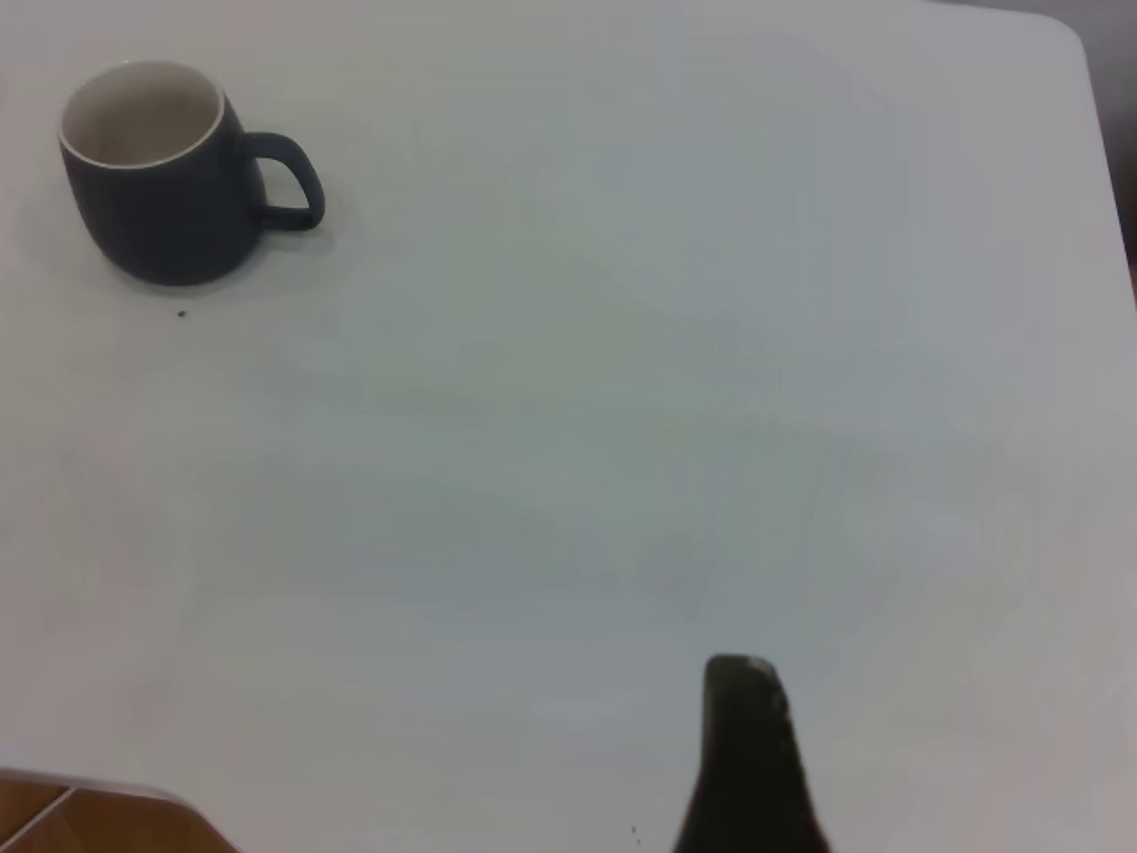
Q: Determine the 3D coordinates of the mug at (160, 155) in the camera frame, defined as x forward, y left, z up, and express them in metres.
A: (0.552, 0.202, 0.142)
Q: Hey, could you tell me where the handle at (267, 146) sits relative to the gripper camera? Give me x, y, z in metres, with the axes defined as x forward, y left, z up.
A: (0.547, 0.147, 0.146)
